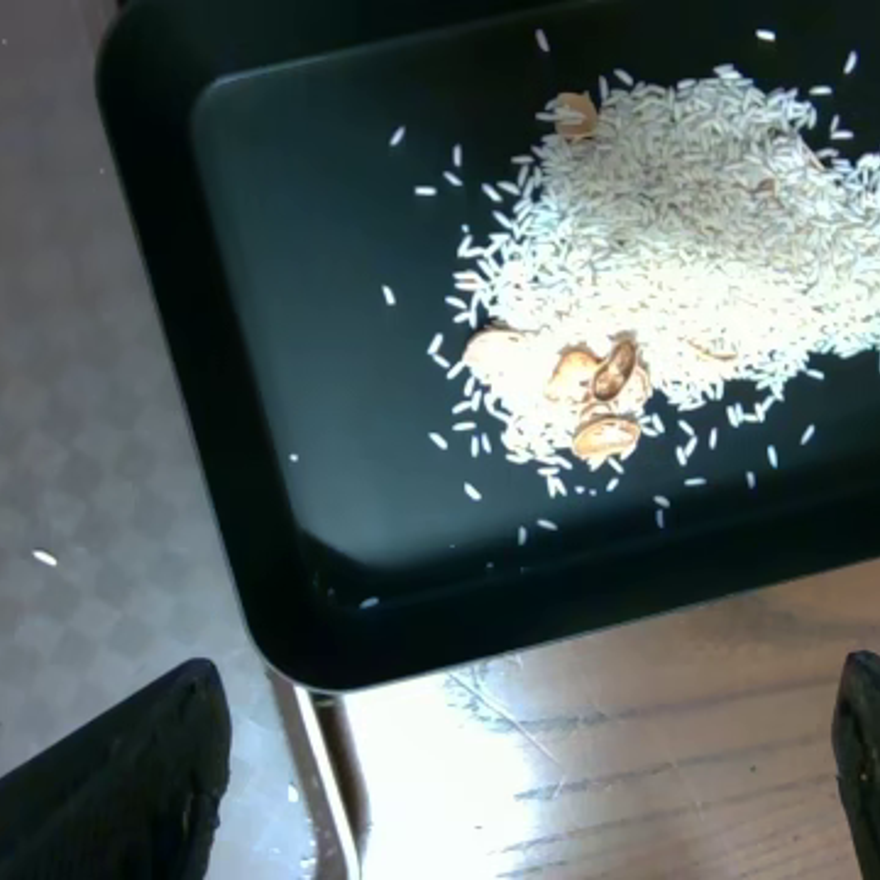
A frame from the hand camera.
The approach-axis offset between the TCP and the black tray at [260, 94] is 18 centimeters.
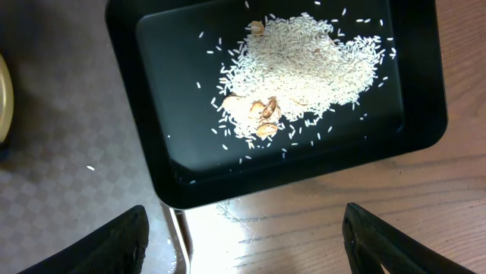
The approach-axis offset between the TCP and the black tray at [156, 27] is 18 centimeters.
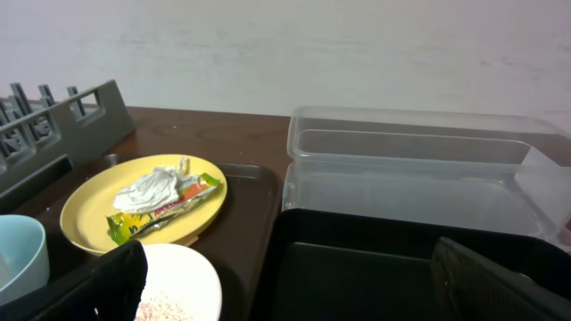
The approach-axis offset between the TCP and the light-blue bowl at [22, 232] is 14 centimeters.
